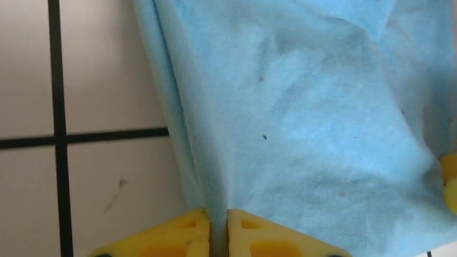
Camera view: the blue cloth @ <300, 44> left or right of the gripper? Right
Question for the scene: gripper goes 14 cm ahead in its facing direction — is the blue cloth @ <300, 44> still beyond it? True or false? False
Check the wrist cam and decide if the hand goes up or down to aim at the blue cloth @ <300, 44>. Up
